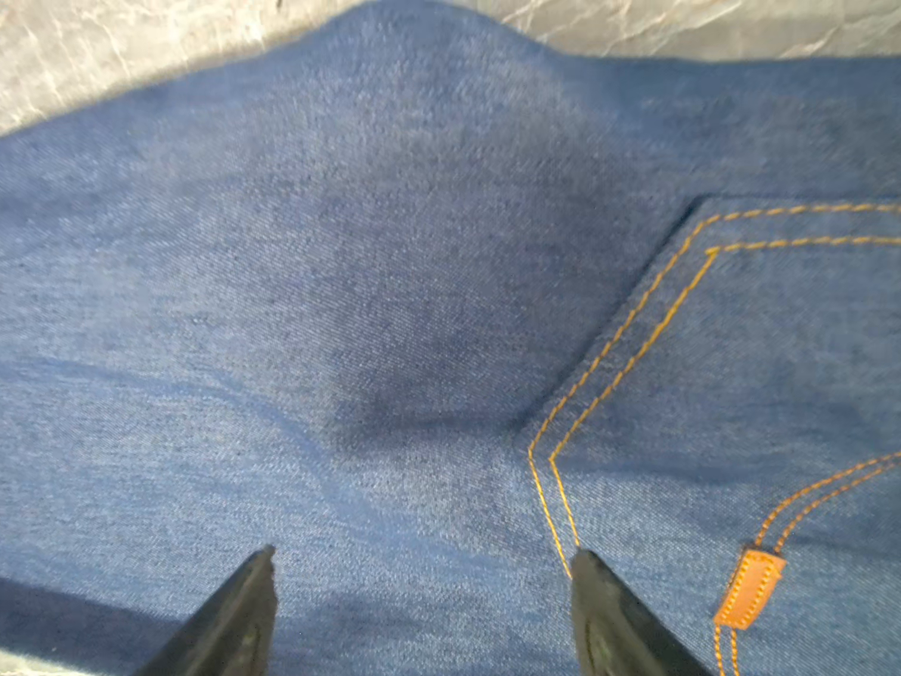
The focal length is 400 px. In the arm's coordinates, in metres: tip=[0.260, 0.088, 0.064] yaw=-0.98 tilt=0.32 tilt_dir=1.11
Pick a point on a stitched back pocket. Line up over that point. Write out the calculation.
Stitched back pocket: at (773, 348)
Going straight down, the gripper lands at: (433, 486)
Offset right in the image ≈ 0.091 m
Offset up in the image ≈ 0.046 m
Image right, in the arm's axes = (cos(yaw), sin(yaw)) = (cos(-0.98), sin(-0.98)) = (0.557, -0.830)
Image up, in the arm's axes = (-sin(yaw), cos(yaw)) = (0.830, 0.557)
Move = offset right × image right + offset up × image up = 0.091 × (0.557, -0.830) + 0.046 × (0.830, 0.557) = (0.089, -0.050) m
New position = tip + move = (0.260, 0.088) + (0.089, -0.050) = (0.349, 0.038) m
Distance to move = √(0.089² + (-0.050)²) = 0.102 m
Lined up before moving (within 0.02 m)? 0.102 ≥ 0.02, so no
